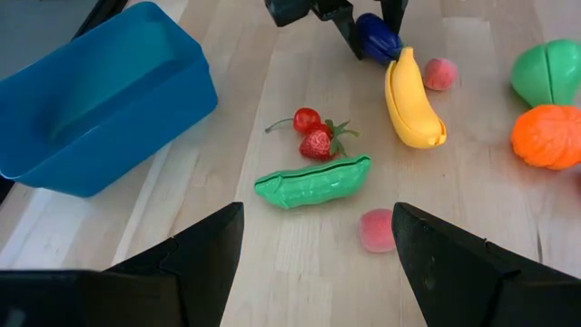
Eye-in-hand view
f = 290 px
1. Could you estimate how far the banana at (410,104) is from the camera? Give it in centimeters.
24.0
2. Could you estimate how far point (315,170) is from the camera? Give it in centimeters.
22.7
3. Could you estimate how far point (113,304) is from the camera? Give it in centimeters.
4.1
4. Could you estimate how far the green pea pod at (312,180) is from the camera? Give it in centimeters.
22.4
5. Could you estimate how far point (256,289) is from the camera? Give it in centimeters.
21.4
